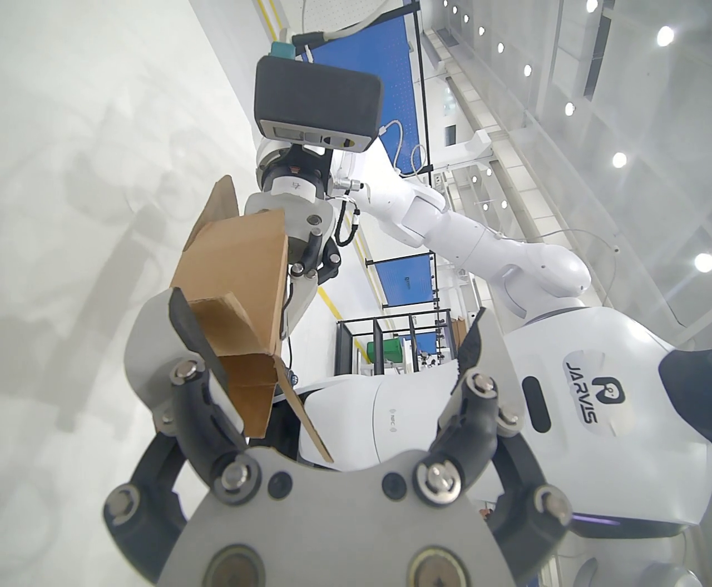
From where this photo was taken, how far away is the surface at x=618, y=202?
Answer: Its depth is about 322.1 centimeters.
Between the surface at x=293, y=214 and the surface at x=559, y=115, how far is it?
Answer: My estimate is 558.9 centimeters.
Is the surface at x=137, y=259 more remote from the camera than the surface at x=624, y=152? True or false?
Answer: False.
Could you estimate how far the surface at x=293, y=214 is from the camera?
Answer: The camera is 20.9 centimeters from the surface at x=293, y=214.
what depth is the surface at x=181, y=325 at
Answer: Estimated at 9.3 centimeters.
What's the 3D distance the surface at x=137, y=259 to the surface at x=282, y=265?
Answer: My estimate is 20.3 centimeters.
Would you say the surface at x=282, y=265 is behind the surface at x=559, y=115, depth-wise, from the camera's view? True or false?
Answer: False.
